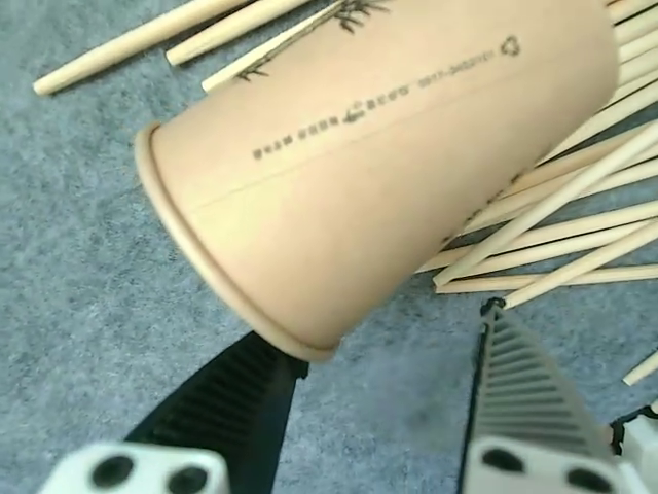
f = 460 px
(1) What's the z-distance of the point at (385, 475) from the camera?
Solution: The camera is 23.3 cm from the point at (385, 475).
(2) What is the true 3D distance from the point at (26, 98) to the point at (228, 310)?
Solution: It's about 9.7 cm.
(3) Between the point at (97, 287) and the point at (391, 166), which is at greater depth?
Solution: Probably the point at (97, 287).
